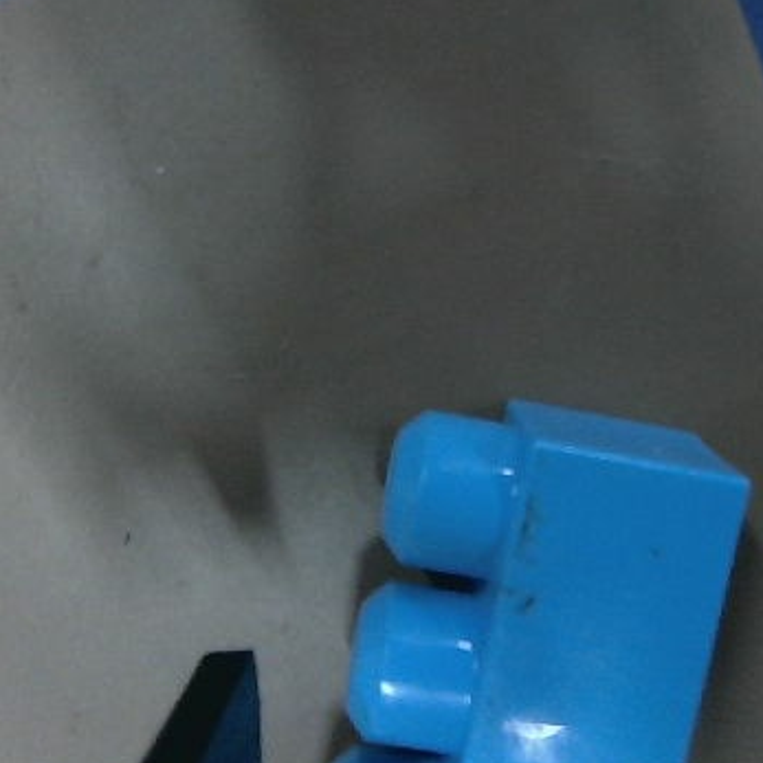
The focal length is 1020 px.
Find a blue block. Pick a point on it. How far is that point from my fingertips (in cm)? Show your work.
Where the fingertips would meet: at (575, 668), depth: about 16.0 cm
Blue block: at (526, 700), depth: about 16.7 cm
Forward = object depth - fingertip depth = 16.7 - 16.0 = 0.7 cm
Right of the fingertips: about -0.7 cm
Down from the fingertips: about 0.8 cm
Straight-line distance = sqrt(forward^2 + right^2 + down^2) = sqrt(0.7^2 + (-0.7)^2 + 0.8^2) = 1.3 cm
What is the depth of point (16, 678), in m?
0.188
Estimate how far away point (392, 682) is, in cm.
17.1
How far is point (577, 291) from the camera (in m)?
0.191
